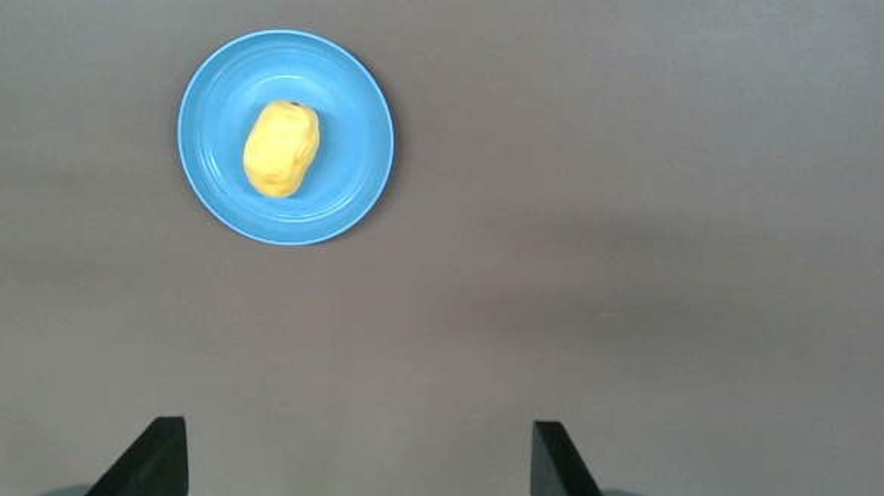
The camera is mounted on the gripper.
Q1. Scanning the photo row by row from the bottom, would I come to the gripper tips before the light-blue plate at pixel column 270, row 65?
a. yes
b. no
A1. a.

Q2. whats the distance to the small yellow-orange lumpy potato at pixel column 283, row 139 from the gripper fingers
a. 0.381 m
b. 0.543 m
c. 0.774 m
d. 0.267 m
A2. a.

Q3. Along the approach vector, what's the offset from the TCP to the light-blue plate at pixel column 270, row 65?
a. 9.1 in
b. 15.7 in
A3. b.

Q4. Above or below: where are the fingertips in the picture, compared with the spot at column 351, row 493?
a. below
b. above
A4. b.

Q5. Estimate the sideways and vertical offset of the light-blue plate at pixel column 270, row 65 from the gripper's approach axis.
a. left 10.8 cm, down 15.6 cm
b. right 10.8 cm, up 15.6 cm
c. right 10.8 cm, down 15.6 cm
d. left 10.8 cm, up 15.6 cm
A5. d.

